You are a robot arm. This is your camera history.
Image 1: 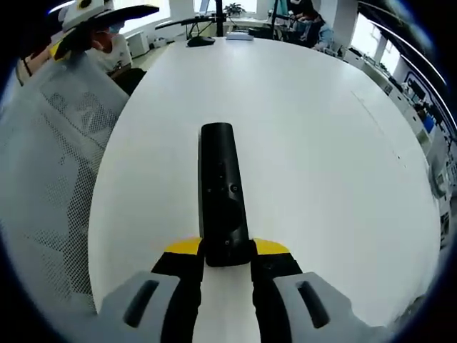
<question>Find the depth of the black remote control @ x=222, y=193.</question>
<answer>Around 130 millimeters.</answer>
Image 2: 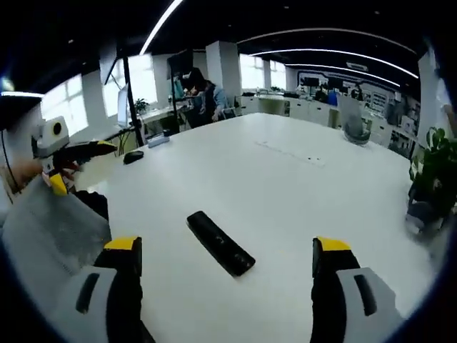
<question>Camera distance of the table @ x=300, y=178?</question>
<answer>Around 369 millimeters.</answer>
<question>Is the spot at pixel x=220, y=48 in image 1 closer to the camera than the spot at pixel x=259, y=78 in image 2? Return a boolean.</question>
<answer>True</answer>
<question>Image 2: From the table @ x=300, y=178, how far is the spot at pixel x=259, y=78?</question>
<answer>Around 5613 millimeters.</answer>
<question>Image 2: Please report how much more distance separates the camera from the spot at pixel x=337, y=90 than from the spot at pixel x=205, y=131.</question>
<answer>Around 2484 millimeters.</answer>
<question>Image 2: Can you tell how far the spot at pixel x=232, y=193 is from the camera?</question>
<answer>Around 343 millimeters.</answer>
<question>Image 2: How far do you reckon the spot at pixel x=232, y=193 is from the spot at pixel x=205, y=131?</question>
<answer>Around 569 millimeters.</answer>
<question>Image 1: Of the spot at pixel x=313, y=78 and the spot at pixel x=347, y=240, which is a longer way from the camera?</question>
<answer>The spot at pixel x=313, y=78.</answer>
